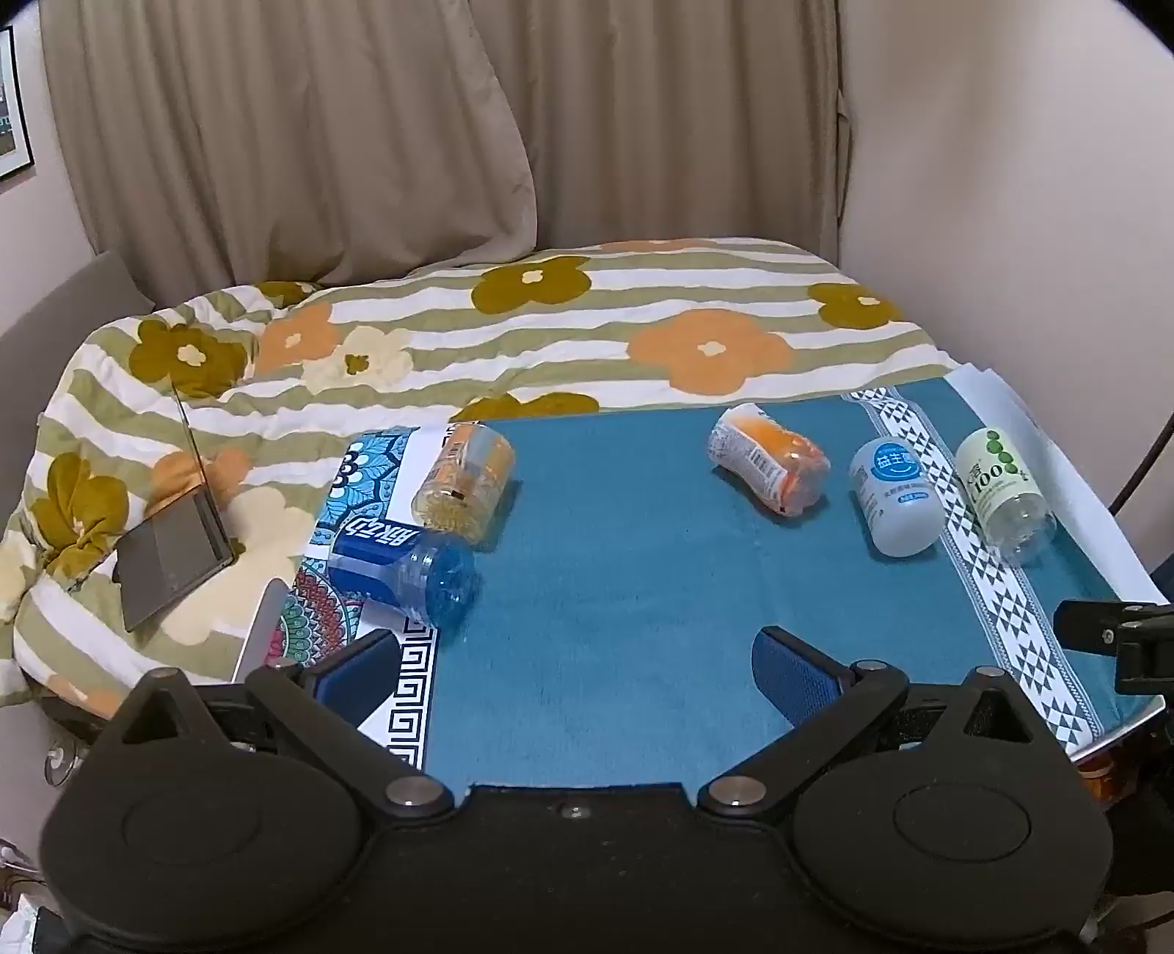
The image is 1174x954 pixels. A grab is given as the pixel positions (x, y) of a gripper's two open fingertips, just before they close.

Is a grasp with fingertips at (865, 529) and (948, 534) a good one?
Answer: Yes

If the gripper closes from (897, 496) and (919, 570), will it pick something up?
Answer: No

